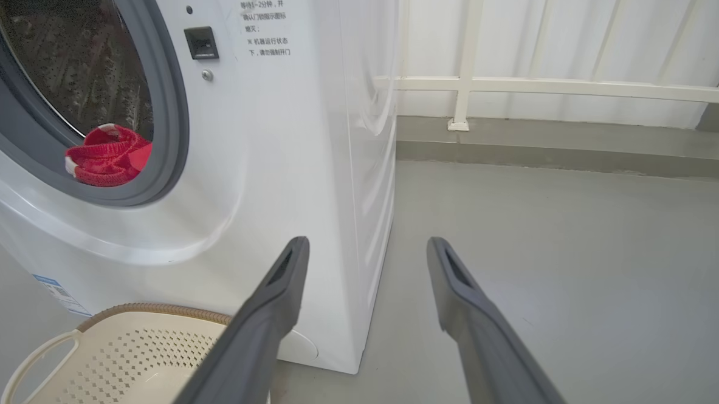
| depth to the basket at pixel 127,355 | 0.440 m |
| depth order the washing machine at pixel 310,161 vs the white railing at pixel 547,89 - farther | the white railing |
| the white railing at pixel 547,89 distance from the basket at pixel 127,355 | 1.282 m |
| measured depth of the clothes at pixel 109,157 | 0.369 m |
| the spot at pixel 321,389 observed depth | 0.444 m |
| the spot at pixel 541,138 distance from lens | 1.019 m |
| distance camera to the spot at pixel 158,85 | 0.245 m |
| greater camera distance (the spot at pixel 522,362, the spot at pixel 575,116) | the spot at pixel 575,116 |
